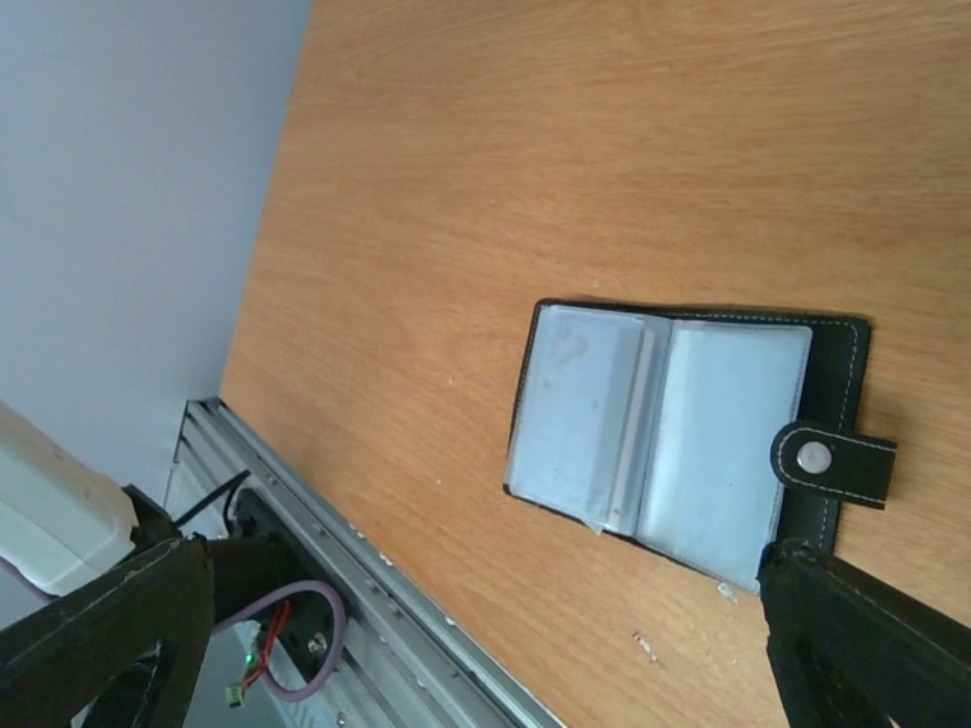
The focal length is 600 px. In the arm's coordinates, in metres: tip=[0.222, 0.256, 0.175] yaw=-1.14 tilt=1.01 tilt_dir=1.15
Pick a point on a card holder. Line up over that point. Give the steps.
Card holder: at (668, 433)
Where the gripper would land: (824, 535)
Gap right in the picture ~ -0.054 m
Gap up in the picture ~ 0.039 m
Picture right, in the arm's axes = (cos(yaw), sin(yaw)) = (cos(-1.14), sin(-1.14)) = (0.418, -0.909)
Picture up, in the arm's axes = (-sin(yaw), cos(yaw)) = (0.909, 0.418)
Move = gap right * picture right + gap up * picture up = -0.054 * (0.418, -0.909) + 0.039 * (0.909, 0.418) = (0.013, 0.065) m
Goal = tip + move = (0.222, 0.256) + (0.013, 0.065) = (0.235, 0.321) m
Distance to move = sqrt(0.013**2 + 0.065**2) = 0.066 m
Lined up to begin with (within 0.02 m)? 0.066 >= 0.02, so no
